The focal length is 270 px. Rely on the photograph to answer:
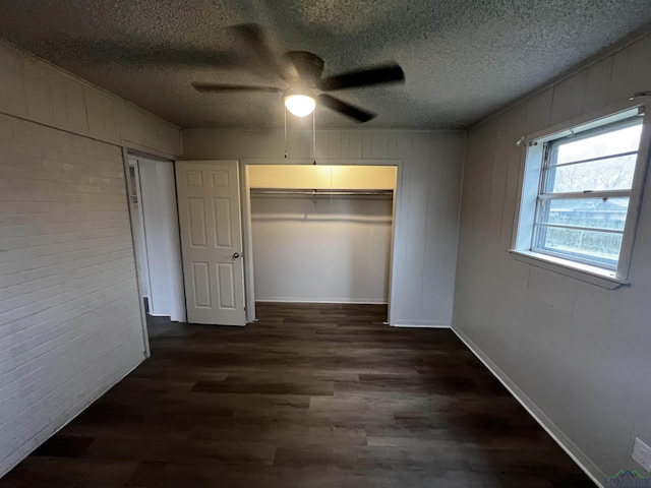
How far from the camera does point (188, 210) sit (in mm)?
3217

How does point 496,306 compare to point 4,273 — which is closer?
point 4,273

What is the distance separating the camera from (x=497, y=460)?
5.29 ft

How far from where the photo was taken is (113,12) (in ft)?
4.02

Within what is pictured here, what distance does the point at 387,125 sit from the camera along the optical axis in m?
2.95

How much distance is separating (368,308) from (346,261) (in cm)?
79

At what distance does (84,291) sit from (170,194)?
61.3 inches

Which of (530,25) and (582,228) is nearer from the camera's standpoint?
(530,25)

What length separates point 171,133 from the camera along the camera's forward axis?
300 cm

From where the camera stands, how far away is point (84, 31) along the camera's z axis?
1366 millimetres

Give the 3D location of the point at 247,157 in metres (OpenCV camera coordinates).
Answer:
(-0.93, -1.04, 3.18)

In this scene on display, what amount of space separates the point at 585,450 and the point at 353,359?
166 cm

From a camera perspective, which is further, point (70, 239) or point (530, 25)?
point (70, 239)

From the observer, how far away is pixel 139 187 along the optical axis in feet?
11.0

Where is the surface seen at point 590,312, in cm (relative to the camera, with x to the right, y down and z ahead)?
(154, 40, 154)

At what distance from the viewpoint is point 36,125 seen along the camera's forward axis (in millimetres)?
1668

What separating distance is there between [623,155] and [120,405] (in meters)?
3.69

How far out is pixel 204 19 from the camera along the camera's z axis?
1268 millimetres

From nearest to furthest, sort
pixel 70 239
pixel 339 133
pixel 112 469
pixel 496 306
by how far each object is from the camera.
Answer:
1. pixel 112 469
2. pixel 70 239
3. pixel 496 306
4. pixel 339 133

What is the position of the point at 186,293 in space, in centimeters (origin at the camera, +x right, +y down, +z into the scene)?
(-177, 63, 340)

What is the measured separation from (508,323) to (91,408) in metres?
3.39

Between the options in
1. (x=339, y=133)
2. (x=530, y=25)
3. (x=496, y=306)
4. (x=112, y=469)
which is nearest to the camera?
(x=530, y=25)

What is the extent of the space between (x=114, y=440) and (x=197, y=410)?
1.62ft
